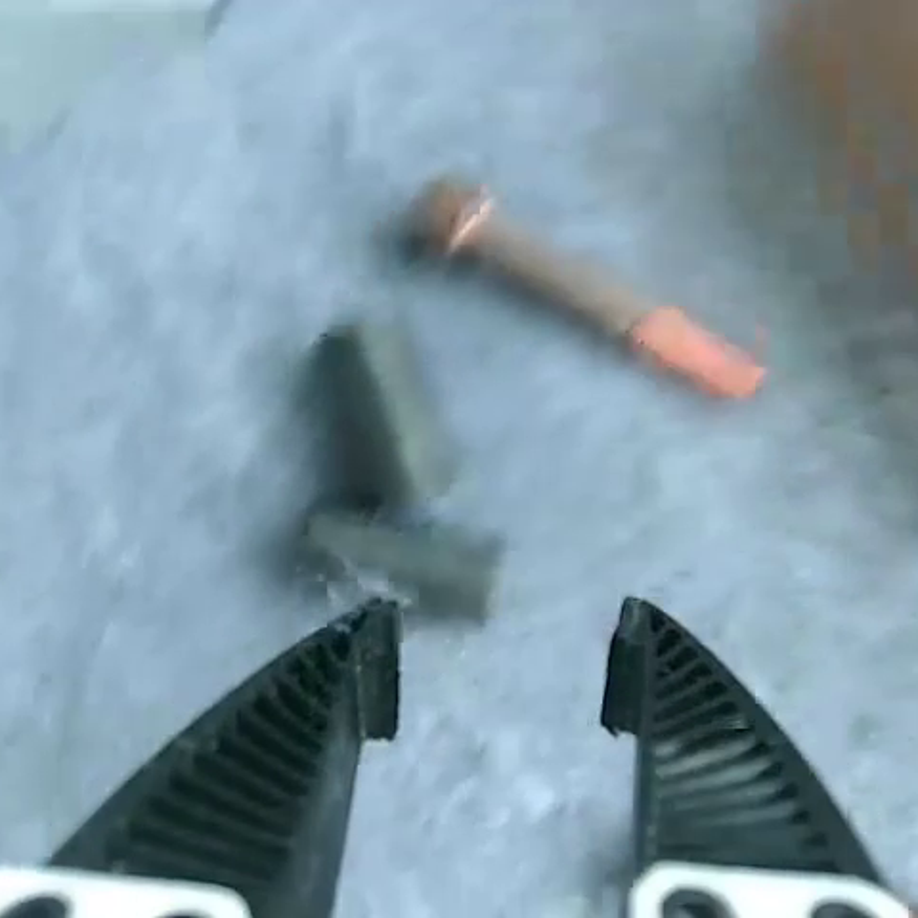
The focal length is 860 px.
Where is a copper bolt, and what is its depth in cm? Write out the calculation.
Pixel: (456, 218)
Opposite edges: (418, 199), (762, 376)
Span in the image = sqrt((762 - 418)**2 + (376 - 199)**2) = 387 px
Physical span ~ 7.8 cm
Distance from the camera = focal length * physical span / span in the image = 860 * 7.8 / 387 = 17.3 cm
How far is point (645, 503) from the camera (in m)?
0.172
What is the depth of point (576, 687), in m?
0.167
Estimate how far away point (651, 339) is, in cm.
16.9
